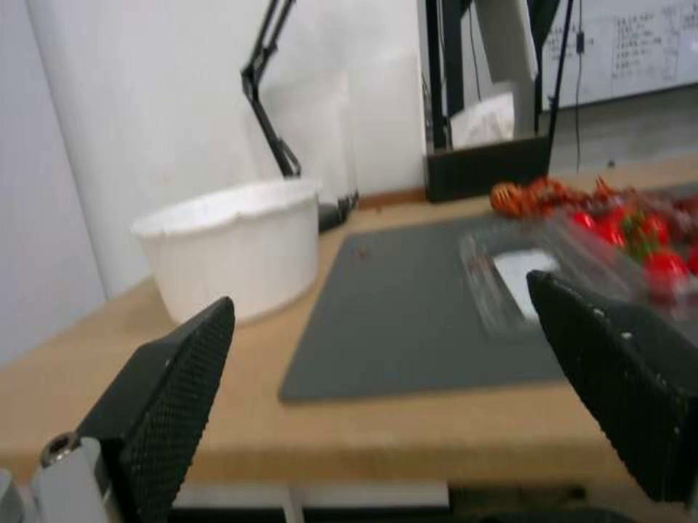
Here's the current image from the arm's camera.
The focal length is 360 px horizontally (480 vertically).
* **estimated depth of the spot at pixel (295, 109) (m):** 0.830
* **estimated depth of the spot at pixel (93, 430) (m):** 0.069
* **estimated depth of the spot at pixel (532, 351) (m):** 0.253
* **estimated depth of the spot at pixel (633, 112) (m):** 2.513
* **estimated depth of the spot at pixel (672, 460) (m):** 0.067
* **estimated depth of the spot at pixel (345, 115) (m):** 0.804
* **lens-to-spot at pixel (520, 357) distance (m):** 0.251
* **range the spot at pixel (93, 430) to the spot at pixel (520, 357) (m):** 0.252
